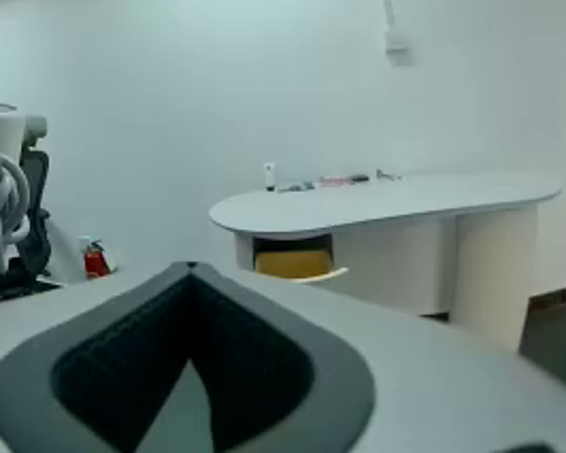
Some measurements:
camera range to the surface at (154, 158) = 1.45 m
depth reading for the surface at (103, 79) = 1.34 m
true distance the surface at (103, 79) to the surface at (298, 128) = 1.04 m
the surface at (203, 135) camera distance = 1.39 m
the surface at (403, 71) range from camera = 1.25 m
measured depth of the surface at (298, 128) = 1.36 m
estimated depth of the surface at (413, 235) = 1.46 m
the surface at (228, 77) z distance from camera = 1.31 m
